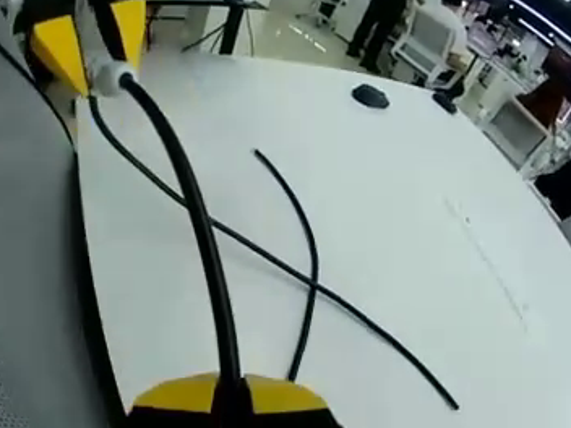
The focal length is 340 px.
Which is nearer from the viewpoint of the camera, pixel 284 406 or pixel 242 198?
pixel 284 406

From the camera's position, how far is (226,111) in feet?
1.684

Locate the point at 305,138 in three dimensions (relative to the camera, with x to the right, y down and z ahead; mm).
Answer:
(34, -120, 536)

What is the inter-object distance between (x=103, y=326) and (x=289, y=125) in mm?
416

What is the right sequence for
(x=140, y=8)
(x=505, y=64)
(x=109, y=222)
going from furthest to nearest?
(x=505, y=64) → (x=109, y=222) → (x=140, y=8)

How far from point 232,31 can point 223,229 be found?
0.607 meters

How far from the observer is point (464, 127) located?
0.978 m

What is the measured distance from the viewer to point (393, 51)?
2.641 metres

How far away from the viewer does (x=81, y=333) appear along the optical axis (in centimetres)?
23.6

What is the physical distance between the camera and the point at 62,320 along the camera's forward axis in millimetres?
221

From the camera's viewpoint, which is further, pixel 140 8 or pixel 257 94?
pixel 257 94

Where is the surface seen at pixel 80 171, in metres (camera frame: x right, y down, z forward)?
(-0.228, -0.051, 0.333)

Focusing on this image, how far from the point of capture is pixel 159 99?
476 mm

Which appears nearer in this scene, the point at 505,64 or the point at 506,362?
the point at 506,362

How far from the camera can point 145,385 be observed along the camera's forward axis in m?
0.224

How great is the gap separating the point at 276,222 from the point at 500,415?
15.41 inches

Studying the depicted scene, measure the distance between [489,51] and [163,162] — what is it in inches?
138.47

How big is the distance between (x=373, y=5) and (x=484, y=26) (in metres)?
1.202

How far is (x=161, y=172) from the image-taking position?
37.7 cm

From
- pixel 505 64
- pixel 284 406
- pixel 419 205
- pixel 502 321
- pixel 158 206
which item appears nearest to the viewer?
pixel 284 406

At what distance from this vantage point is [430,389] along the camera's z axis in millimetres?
315

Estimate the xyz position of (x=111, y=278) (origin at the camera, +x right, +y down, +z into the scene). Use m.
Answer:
(-0.153, 0.057, 0.271)

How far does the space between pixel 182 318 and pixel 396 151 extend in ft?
1.684
